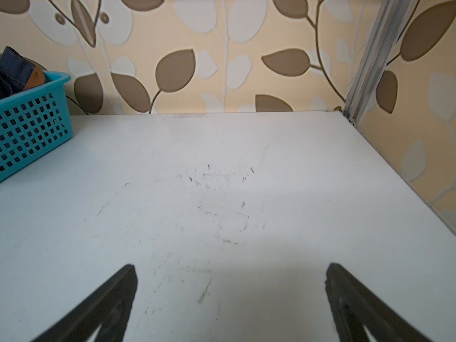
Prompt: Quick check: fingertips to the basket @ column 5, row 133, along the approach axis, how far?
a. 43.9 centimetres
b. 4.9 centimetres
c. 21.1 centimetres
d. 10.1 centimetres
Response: c

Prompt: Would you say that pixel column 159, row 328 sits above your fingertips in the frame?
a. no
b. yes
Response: a

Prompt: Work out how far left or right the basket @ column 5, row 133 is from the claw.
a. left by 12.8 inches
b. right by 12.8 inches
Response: a

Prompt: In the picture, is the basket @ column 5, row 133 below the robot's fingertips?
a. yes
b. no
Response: b

